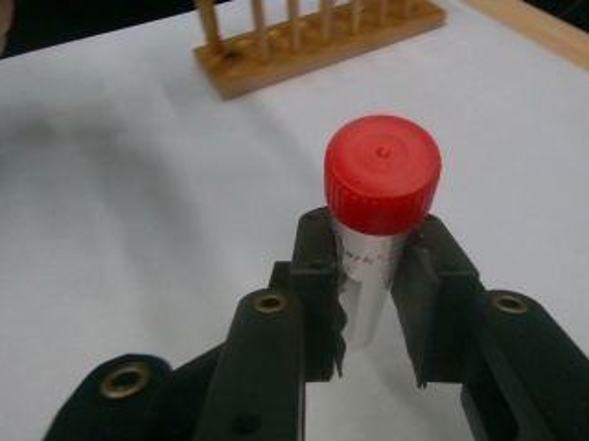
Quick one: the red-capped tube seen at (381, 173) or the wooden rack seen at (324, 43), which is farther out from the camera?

I'd go with the wooden rack.

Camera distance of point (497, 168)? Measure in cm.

About 27.0 cm from the camera.

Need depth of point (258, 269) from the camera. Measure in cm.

23.7 cm from the camera.

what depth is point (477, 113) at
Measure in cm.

Close to 30.7 cm.

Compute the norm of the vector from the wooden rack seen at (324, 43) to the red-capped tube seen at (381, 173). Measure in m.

0.332 m or so.

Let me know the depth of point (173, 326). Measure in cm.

The camera is 22.0 cm from point (173, 326).

